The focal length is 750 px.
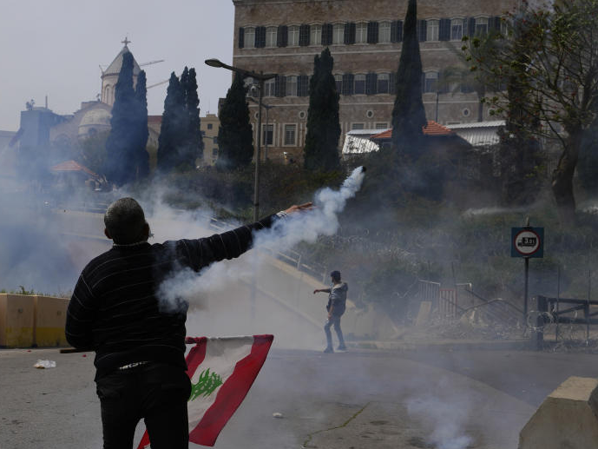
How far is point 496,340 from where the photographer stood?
17.8 meters

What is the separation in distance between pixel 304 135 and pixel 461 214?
29.9 metres

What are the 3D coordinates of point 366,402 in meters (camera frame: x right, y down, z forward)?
(0.85, 2.23, 9.36)

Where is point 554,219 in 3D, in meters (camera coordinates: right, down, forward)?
(10.92, -0.23, 31.83)

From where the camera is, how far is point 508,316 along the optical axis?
19427 mm

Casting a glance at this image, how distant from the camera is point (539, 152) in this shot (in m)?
38.3

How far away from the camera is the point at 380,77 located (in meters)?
60.9

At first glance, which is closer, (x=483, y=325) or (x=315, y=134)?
(x=483, y=325)

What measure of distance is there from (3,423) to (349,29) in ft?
190

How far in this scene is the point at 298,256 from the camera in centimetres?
2541

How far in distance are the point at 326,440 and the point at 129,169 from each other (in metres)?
38.1

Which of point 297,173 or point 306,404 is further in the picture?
point 297,173

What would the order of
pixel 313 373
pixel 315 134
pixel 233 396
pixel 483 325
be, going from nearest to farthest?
1. pixel 233 396
2. pixel 313 373
3. pixel 483 325
4. pixel 315 134

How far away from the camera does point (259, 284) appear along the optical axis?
961 inches

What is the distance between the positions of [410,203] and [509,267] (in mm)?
8819

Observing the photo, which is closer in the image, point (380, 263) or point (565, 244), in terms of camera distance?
point (380, 263)

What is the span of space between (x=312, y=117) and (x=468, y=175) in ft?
38.9

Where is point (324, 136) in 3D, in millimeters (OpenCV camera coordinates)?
(1532, -5306, 45619)

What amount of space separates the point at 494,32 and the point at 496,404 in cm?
1919

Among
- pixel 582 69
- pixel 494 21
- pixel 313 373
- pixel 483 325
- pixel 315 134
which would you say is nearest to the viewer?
pixel 313 373

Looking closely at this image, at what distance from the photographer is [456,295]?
20773 mm

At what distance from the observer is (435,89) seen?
5857 cm

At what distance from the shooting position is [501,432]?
308 inches
